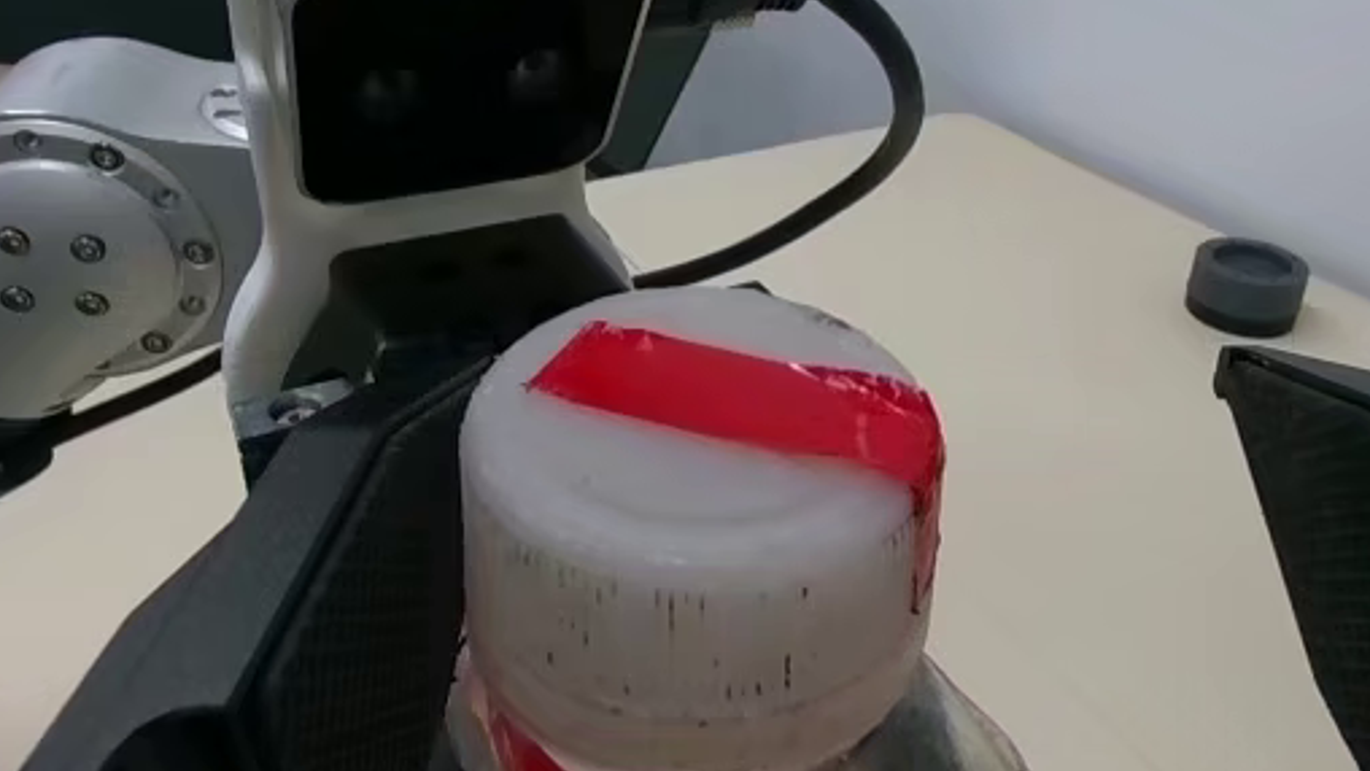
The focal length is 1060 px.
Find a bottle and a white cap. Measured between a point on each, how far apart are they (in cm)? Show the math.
Bottle: pixel (710, 737), depth ≈ 7.7 cm
White cap: pixel (694, 610), depth ≈ 7.4 cm
Offset across the image ≈ 1.0 cm
Depth offset = 7.7 - 7.4 = 0.3 cm
Total distance = √(offset across the image² + depth offset²) = √(1.0² + 0.3²) = 1.0 cm
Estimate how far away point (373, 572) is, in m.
0.069
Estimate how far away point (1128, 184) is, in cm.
77.4
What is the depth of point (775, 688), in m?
0.076
